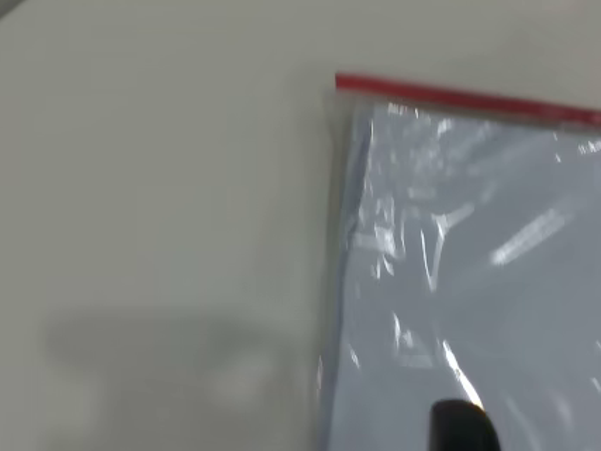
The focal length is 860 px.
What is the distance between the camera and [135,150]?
0.49 meters

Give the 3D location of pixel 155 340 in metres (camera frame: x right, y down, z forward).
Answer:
(-0.080, 0.063, 0.475)

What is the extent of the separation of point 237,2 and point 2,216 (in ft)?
0.59

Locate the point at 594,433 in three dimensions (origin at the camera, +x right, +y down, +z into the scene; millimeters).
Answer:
(170, 120, 492)

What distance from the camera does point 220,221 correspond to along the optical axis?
0.49 meters

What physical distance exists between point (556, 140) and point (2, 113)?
320 millimetres

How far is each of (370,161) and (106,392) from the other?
19.7cm

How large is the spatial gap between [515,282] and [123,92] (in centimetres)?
25.1

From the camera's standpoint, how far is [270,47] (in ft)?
1.68

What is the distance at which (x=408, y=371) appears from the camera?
0.48 m

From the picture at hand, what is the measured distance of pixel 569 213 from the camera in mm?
511

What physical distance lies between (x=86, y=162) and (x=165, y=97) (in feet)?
0.19

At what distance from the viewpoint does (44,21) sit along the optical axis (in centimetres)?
49.9

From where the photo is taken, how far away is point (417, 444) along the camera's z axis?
0.48 meters

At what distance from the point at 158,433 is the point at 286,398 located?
0.07 m

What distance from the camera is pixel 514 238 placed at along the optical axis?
0.50 m

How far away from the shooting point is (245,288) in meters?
0.48

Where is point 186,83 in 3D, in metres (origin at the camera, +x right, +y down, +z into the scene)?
(-0.065, -0.081, 0.502)
